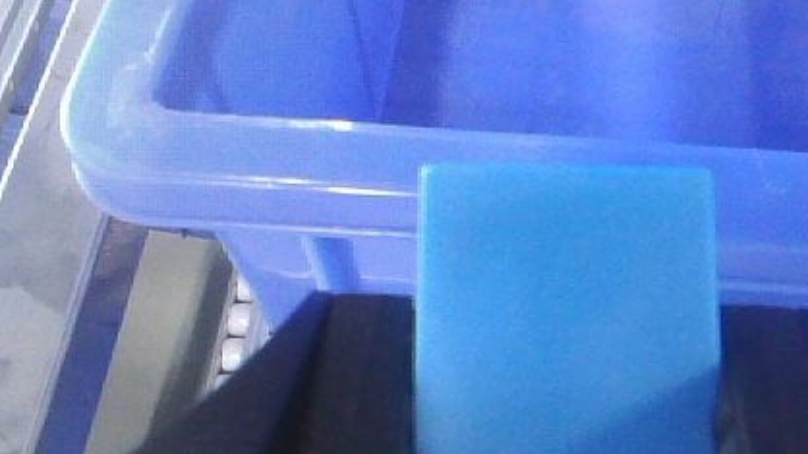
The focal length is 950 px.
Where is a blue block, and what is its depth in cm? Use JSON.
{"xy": [569, 354], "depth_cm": 10.3}
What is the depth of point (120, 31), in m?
0.19
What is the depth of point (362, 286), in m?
0.23
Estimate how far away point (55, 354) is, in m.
0.30
